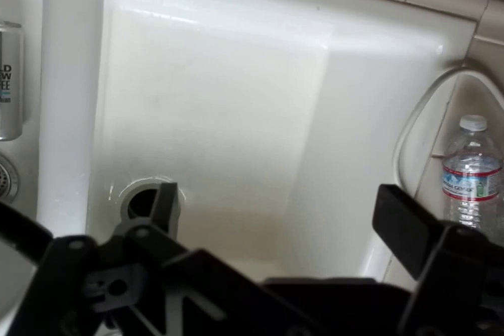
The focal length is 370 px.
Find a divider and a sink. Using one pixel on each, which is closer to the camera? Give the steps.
Divider: pixel (67, 101), depth ~ 41.8 cm
Sink: pixel (232, 116), depth ~ 68.0 cm
Compare the depths: 41.8 < 68.0
Closer to the camera: divider
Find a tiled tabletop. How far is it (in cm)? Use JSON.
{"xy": [503, 58], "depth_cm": 47.2}
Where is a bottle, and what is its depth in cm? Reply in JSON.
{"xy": [473, 171], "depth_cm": 47.2}
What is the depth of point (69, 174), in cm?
44.7
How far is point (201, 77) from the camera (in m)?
0.641
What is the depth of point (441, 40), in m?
0.448
